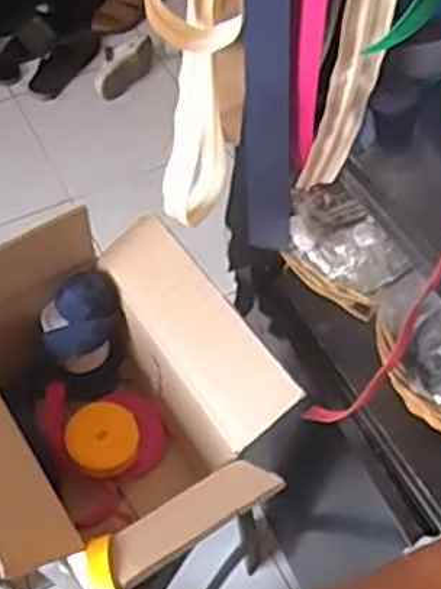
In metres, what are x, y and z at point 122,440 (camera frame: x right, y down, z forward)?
(-0.119, 0.175, 0.987)

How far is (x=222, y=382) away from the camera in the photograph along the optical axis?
884mm

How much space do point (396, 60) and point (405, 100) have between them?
0.033m

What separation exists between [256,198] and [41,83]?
1539 millimetres

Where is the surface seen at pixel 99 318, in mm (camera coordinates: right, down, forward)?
(-143, 28, 955)

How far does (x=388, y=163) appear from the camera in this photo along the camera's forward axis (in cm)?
69.3

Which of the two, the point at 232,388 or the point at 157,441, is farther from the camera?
the point at 157,441

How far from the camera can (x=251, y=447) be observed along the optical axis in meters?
0.851

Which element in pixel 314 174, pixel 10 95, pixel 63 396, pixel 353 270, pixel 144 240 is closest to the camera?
pixel 314 174

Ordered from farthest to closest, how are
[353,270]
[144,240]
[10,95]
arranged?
[10,95] → [144,240] → [353,270]

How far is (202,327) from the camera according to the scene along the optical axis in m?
0.911

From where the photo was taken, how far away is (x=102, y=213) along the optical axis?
6.483 ft

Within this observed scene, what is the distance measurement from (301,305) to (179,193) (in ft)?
0.642

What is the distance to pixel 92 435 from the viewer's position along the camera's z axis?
0.977m

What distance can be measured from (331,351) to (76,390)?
333 mm

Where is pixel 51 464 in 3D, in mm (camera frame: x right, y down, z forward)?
(-214, 215, 1028)

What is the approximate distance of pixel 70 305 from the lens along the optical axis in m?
0.945

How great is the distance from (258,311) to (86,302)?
0.224 metres

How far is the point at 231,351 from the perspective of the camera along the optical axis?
0.888 meters

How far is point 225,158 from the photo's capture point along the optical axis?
32.88 inches

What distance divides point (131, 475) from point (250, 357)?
25.0cm

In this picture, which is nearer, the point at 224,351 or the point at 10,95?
the point at 224,351

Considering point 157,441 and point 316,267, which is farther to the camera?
point 157,441
